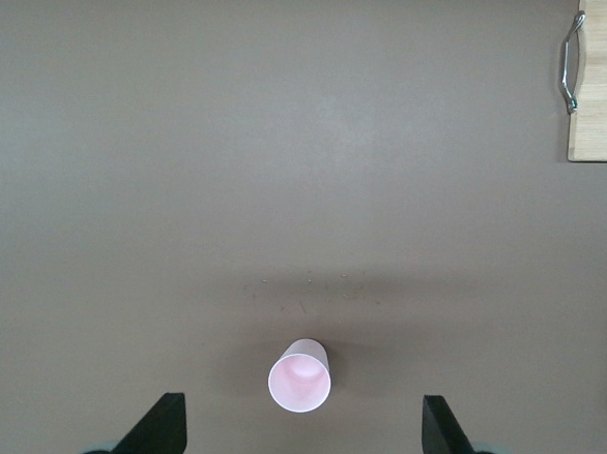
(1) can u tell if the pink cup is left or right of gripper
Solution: Left!
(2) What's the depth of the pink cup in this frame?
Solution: Approximately 558 mm.
